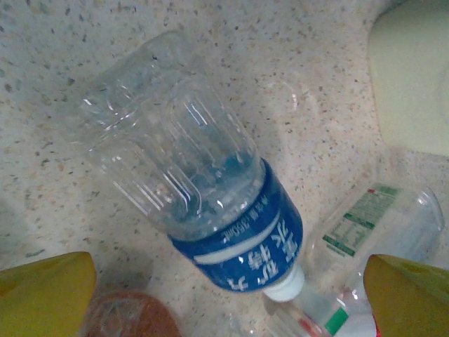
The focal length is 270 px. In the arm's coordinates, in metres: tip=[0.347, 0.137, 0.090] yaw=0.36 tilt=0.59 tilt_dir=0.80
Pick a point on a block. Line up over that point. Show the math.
Block: at (414, 70)
Going straight down, the gripper lands at: (196, 237)
Gap right in the image ≈ 0.180 m
Gap up in the image ≈ 0.079 m
Image right, in the arm's axes = (cos(yaw), sin(yaw)) = (cos(0.36), sin(0.36)) = (0.936, 0.352)
Image up, in the arm's axes = (-sin(yaw), cos(yaw)) = (-0.352, 0.936)
Move = gap right × image right + gap up × image up = 0.180 × (0.936, 0.352) + 0.079 × (-0.352, 0.936) = (0.141, 0.137) m
New position = tip + move = (0.347, 0.137) + (0.141, 0.137) = (0.488, 0.274) m
Length of the move = √(0.141² + 0.137²) = 0.197 m
Lined up before moving (within 0.02 m)? 0.197 ≥ 0.02, so no
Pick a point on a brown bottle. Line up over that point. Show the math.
Brown bottle: at (130, 316)
Going straight down, the gripper lands at: (196, 237)
Gap right in the image ≈ -0.026 m
Gap up in the image ≈ -0.052 m
Image right, in the arm's axes = (cos(yaw), sin(yaw)) = (cos(0.36), sin(0.36)) = (0.936, 0.352)
Image up, in the arm's axes = (-sin(yaw), cos(yaw)) = (-0.352, 0.936)
Move = gap right × image right + gap up × image up = -0.026 × (0.936, 0.352) + (-0.052) × (-0.352, 0.936) = (-0.006, -0.058) m
New position = tip + move = (0.347, 0.137) + (-0.006, -0.058) = (0.341, 0.079) m
Length of the move = √((-0.006)² + (-0.058)²) = 0.058 m
Lined up before moving (within 0.02 m)? 0.058 ≥ 0.02, so no
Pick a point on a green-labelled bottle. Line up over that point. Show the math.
Green-labelled bottle: at (372, 225)
Going straight down, the gripper lands at: (196, 237)
Gap right in the image ≈ 0.150 m
Gap up in the image ≈ -0.035 m, after correcting for the viewing angle (in raw pixels, the point is above the landing spot)
Image right, in the arm's axes = (cos(yaw), sin(yaw)) = (cos(0.36), sin(0.36)) = (0.936, 0.352)
Image up, in the arm's axes = (-sin(yaw), cos(yaw)) = (-0.352, 0.936)
Move = gap right × image right + gap up × image up = 0.150 × (0.936, 0.352) + (-0.035) × (-0.352, 0.936) = (0.153, 0.020) m
New position = tip + move = (0.347, 0.137) + (0.153, 0.020) = (0.500, 0.157) m
Length of the move = √(0.153² + 0.020²) = 0.154 m
Lined up before moving (within 0.02 m)? 0.154 ≥ 0.02, so no
